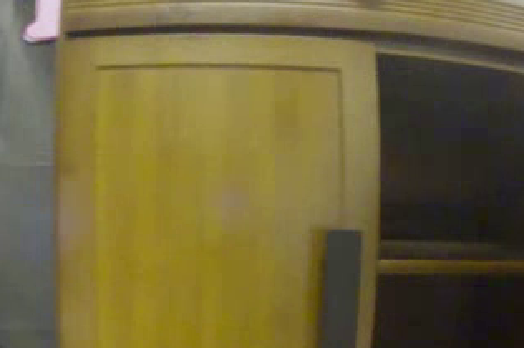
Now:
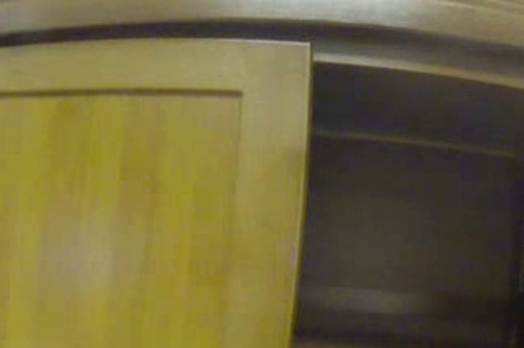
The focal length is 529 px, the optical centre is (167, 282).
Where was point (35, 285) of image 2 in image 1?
[225, 186]
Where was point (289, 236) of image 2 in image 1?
[367, 150]
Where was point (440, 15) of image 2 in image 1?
[431, 26]
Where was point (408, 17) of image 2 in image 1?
[415, 28]
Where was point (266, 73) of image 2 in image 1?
[349, 59]
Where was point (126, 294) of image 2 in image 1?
[281, 187]
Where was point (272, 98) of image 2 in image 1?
[355, 74]
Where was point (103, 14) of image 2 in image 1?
[244, 19]
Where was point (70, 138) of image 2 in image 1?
[237, 96]
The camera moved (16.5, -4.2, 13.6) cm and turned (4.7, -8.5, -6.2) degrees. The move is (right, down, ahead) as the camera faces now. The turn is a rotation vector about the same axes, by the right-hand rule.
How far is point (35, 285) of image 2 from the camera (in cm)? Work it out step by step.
Match in image 1: (225, 186)
Lens distortion: too large to triangulate
Estimated depth: about 23.7 cm
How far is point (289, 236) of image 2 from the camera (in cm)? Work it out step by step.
Match in image 1: (367, 150)
Lens distortion: too large to triangulate
Estimated depth: about 21.5 cm
